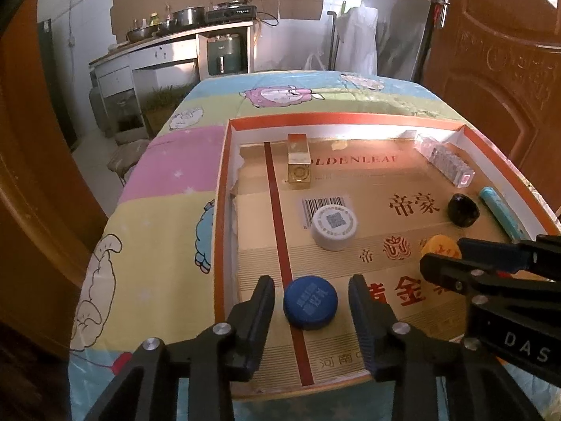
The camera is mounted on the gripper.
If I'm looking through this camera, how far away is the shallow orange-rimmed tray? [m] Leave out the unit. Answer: 0.155
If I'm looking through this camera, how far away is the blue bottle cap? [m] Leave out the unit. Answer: 0.118
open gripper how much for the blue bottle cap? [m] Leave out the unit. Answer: 0.029
